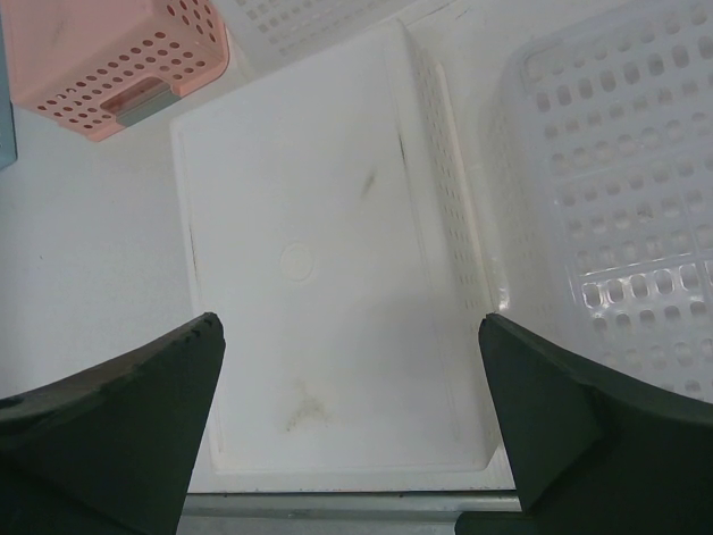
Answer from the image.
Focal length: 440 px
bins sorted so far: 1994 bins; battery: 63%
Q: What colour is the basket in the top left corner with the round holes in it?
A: Pink
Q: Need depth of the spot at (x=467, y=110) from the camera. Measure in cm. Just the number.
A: 32.4
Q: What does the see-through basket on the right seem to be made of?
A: Translucent plastic
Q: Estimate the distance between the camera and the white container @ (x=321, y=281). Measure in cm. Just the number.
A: 27.7
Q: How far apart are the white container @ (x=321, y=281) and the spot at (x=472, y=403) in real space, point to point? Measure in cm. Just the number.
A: 11.4
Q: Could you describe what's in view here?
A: Several plastic baskets or bins sit on a pale surface, seen from above between two dark gripper fingers. A white one with a smooth, scuffed flat face is in the middle, with a translucent perforated one to the right and a pink one at the upper left. Parts of another pale perforated one and something blue show at the edges.
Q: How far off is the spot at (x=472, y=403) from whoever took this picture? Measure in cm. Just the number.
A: 24.1
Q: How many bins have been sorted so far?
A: So far, 1994 bins have been sorted.
